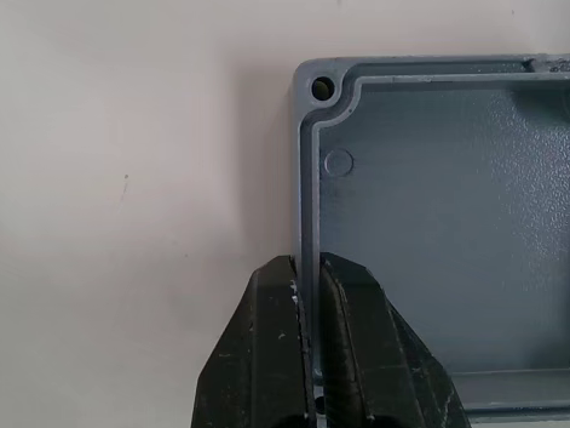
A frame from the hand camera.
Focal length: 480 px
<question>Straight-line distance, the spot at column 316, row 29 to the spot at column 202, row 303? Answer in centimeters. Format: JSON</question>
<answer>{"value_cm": 6.2}</answer>
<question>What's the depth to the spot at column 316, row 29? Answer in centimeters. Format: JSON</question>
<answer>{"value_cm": 9.7}</answer>
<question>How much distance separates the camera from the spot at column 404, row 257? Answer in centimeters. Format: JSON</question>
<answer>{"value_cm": 10.1}</answer>
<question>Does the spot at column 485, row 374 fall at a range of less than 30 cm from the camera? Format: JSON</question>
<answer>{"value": true}</answer>
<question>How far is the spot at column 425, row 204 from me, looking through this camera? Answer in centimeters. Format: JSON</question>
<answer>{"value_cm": 9.9}</answer>
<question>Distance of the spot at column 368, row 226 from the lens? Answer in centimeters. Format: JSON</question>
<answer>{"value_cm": 9.9}</answer>
